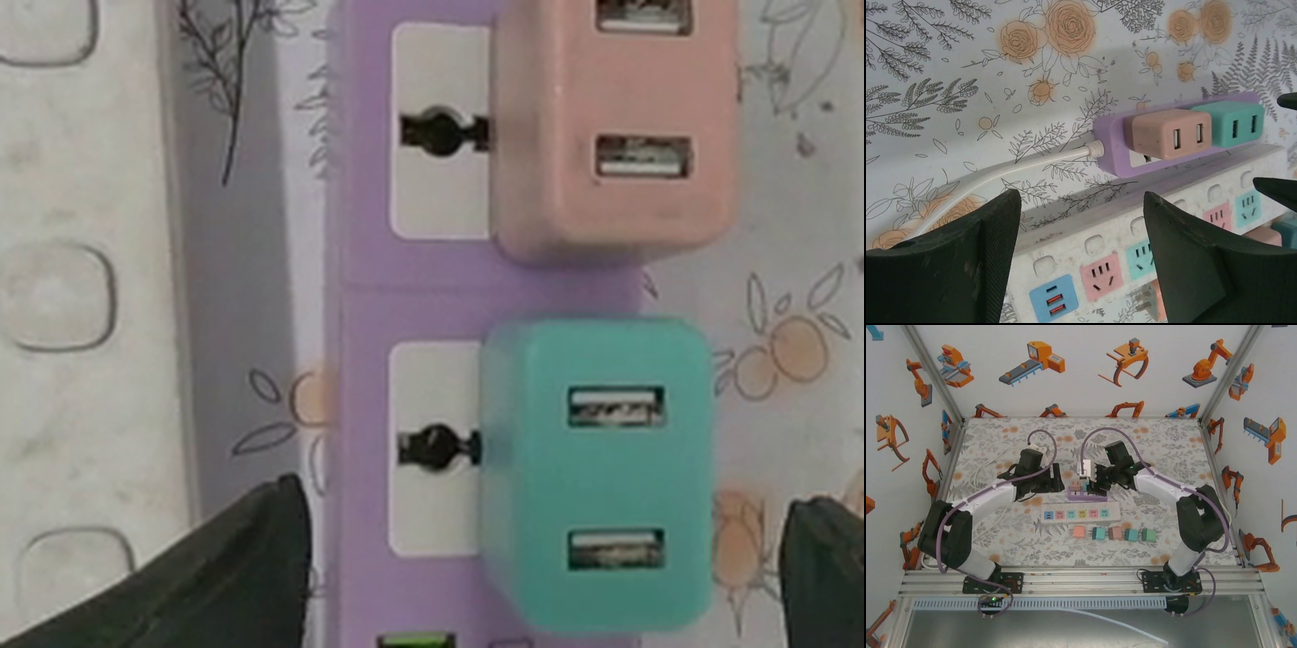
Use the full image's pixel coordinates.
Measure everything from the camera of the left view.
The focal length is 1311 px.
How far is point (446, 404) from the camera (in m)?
0.21
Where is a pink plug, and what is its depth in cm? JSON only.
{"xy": [620, 94], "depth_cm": 16.3}
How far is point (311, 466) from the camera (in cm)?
23.1
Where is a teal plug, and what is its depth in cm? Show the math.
Position in the image: (596, 466)
Opposite edges: (594, 320), (594, 632)
Apparent size = 632 - 320 = 312 px
True size ≈ 3.9 cm
Depth = focal length × true size / apparent size = 1311 × 3.9 / 312 = 16.4 cm
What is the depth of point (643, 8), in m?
0.17
